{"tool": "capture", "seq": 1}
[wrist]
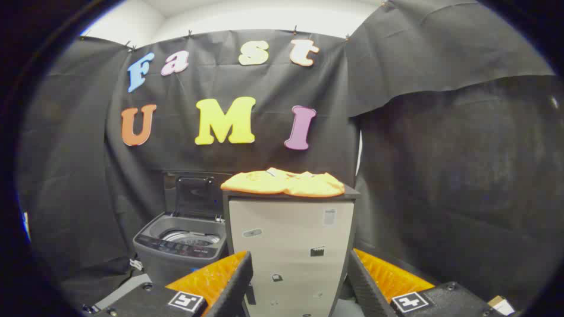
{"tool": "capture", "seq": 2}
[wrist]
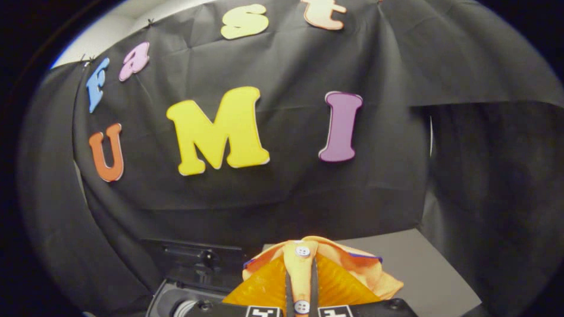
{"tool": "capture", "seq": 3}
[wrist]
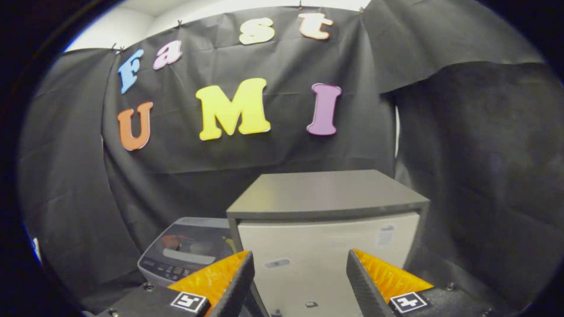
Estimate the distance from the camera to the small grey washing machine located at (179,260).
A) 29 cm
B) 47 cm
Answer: B)
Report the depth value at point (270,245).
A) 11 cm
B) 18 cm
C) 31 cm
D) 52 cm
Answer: C)
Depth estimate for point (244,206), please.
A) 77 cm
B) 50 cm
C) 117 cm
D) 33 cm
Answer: D)
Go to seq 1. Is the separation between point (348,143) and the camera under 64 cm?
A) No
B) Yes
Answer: A)
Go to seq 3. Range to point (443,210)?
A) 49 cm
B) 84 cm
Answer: A)
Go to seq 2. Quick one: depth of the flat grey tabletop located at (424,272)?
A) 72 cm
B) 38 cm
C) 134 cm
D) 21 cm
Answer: D)
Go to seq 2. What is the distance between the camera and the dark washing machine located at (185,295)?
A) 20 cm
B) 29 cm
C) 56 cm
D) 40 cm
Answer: D)
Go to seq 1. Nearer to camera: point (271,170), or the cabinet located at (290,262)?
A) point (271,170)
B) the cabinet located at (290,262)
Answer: B)
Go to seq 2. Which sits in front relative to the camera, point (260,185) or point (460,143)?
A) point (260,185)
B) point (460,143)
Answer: B)
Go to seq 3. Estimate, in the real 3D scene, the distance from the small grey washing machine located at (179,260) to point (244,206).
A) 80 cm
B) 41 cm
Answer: B)
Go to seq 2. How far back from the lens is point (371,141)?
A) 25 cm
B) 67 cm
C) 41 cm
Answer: B)
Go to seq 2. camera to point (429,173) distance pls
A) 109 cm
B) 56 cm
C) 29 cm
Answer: B)
